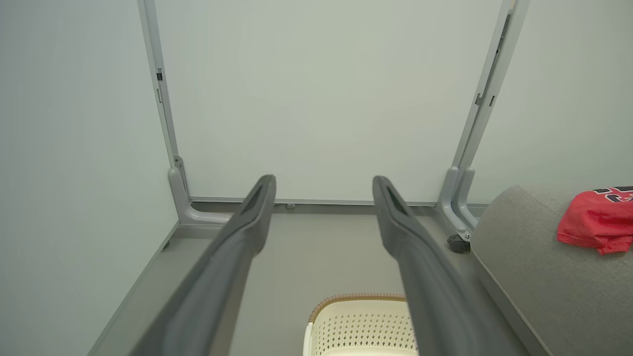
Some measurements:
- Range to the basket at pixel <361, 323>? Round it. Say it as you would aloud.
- Fifty centimetres
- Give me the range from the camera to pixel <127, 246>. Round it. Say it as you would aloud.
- Fifty-one centimetres
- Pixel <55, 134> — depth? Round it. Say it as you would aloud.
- Thirty-four centimetres
